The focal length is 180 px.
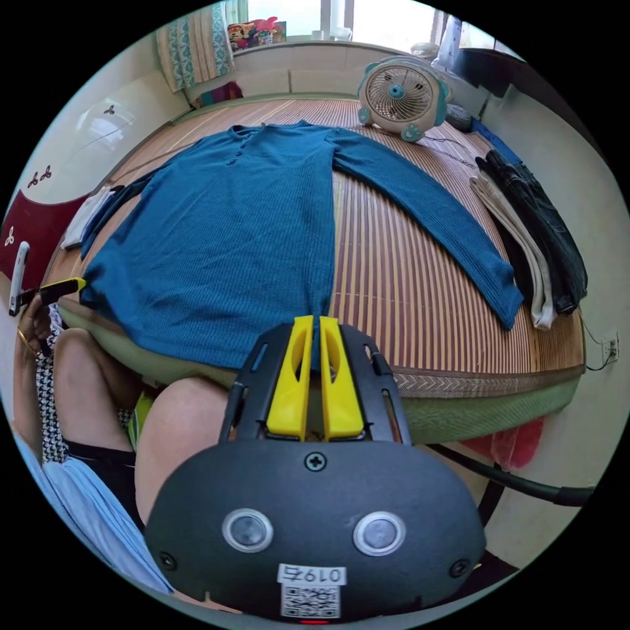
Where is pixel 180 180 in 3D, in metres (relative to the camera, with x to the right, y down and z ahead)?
(-0.346, -0.355, 0.304)

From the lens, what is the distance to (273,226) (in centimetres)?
25.8

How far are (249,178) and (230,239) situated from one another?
16.5cm

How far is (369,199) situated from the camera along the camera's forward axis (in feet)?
0.887

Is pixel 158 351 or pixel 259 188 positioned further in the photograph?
pixel 259 188

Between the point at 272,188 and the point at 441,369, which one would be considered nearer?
the point at 441,369

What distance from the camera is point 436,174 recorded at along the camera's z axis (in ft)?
1.026

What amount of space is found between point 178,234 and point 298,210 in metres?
0.232

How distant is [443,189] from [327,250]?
31.9 cm

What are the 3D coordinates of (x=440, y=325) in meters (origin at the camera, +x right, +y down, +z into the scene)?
(0.162, 0.006, 0.209)

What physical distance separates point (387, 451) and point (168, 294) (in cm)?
33.2

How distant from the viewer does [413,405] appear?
19.0cm

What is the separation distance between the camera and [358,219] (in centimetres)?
25.8

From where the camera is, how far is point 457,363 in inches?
7.66

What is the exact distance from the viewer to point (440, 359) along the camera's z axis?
197mm

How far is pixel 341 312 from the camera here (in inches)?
8.51

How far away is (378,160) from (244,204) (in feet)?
0.993

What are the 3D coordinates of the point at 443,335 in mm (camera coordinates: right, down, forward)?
(163, 20, 205)

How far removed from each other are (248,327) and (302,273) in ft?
0.319

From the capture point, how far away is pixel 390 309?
0.216 meters

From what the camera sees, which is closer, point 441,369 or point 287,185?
point 441,369
